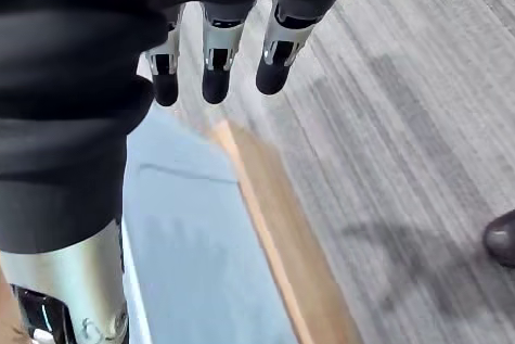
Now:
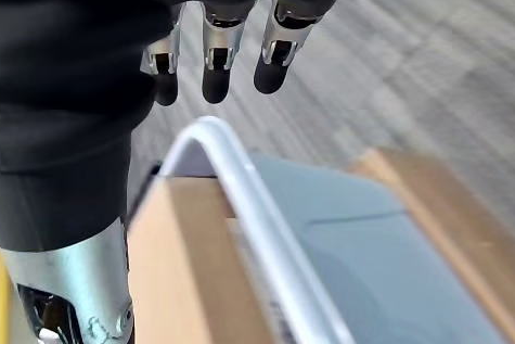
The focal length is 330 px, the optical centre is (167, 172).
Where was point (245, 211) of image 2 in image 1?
hidden
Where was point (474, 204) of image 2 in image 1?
[288, 192]
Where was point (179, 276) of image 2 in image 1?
out of view
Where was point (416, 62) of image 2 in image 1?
hidden
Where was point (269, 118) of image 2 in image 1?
hidden
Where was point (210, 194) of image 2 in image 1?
hidden
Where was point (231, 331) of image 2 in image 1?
hidden
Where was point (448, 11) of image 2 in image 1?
[320, 21]
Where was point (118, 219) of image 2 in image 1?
on the gripper
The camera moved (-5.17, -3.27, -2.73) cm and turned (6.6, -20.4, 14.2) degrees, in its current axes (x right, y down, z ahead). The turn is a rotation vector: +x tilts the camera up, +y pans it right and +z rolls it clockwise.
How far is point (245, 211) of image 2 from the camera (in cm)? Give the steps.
Same point in image 1: hidden, so can't triangulate
Estimated depth ≈ 29.5 cm
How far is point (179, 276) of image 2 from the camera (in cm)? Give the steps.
Same point in image 1: out of view, so can't triangulate
Estimated depth ≈ 26.6 cm
